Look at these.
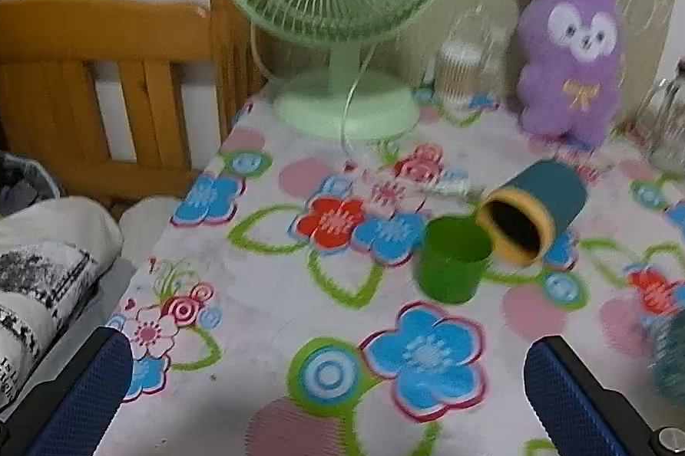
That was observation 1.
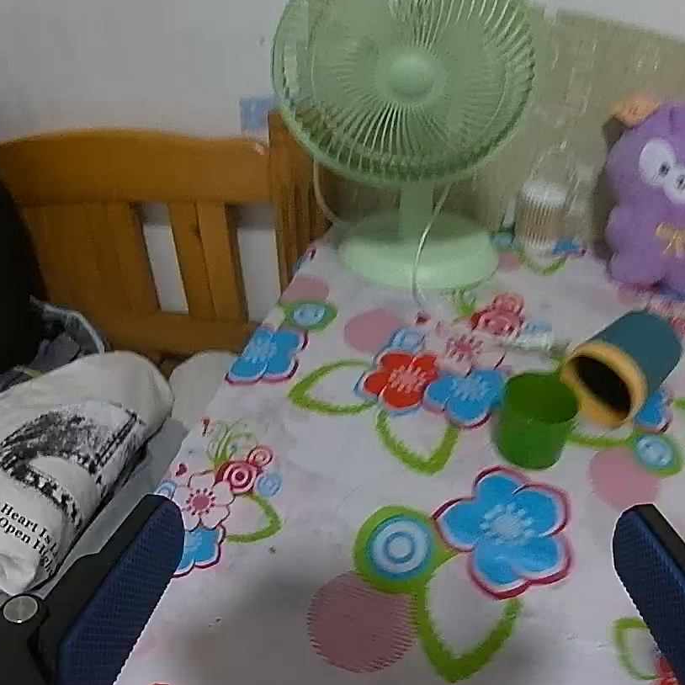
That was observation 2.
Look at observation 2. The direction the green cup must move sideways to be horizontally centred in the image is left.
